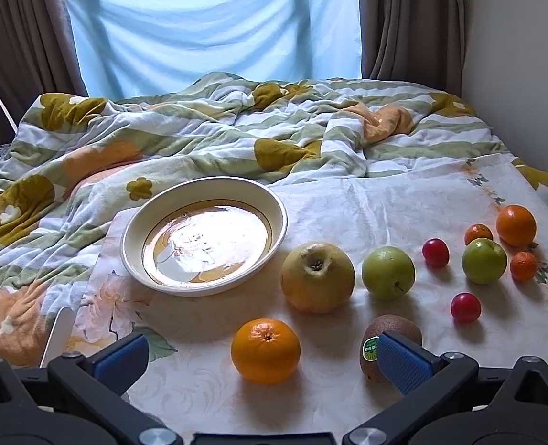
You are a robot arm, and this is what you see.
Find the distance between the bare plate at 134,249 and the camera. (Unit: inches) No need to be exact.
16
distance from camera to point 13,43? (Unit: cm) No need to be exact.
106
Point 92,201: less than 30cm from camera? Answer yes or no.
No
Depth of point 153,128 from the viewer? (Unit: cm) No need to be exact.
95
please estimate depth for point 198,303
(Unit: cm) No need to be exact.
36
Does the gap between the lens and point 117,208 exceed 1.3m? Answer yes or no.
No
